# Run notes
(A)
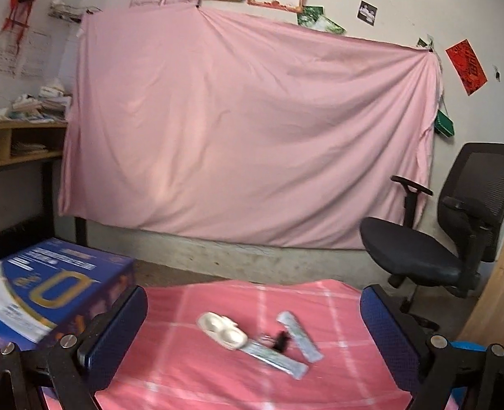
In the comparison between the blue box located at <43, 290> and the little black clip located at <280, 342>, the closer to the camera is the blue box.
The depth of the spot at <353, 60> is 101.8 centimetres.
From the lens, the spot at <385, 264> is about 67.1 centimetres away.
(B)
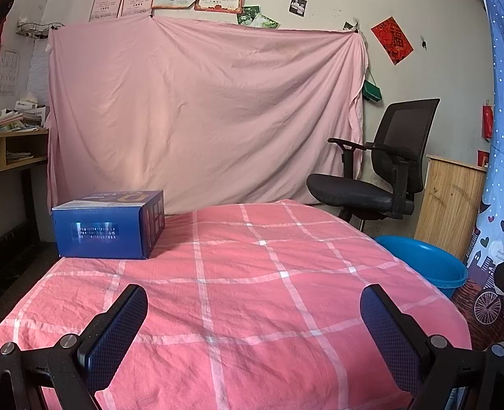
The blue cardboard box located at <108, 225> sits 29.6 centimetres from the camera.
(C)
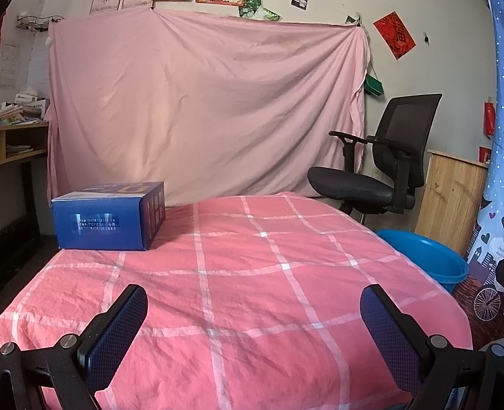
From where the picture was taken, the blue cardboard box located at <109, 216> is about 29.4 centimetres away.
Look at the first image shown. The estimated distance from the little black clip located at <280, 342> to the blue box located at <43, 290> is 26.0 centimetres.
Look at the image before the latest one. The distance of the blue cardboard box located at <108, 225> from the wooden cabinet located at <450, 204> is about 107.3 centimetres.
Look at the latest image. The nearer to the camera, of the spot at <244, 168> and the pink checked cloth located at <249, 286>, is the pink checked cloth located at <249, 286>.
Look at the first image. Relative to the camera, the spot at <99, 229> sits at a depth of 125.0 centimetres.
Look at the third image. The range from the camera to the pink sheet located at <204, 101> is 125.8 centimetres.
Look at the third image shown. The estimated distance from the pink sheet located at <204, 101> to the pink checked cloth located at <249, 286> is 120.1 centimetres.
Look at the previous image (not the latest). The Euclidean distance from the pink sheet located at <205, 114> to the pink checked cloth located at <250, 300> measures 120.2 centimetres.
